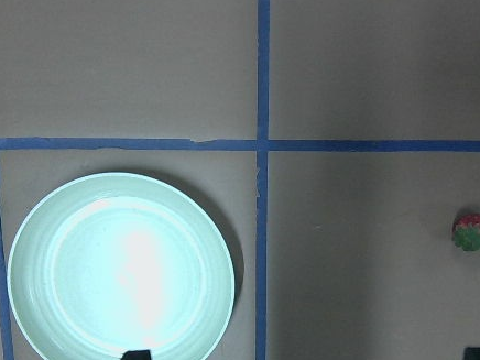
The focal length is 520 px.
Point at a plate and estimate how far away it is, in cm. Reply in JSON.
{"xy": [120, 268], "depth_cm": 46.5}
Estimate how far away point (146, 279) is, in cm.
46.7
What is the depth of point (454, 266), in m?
0.478
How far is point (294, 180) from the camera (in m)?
0.459
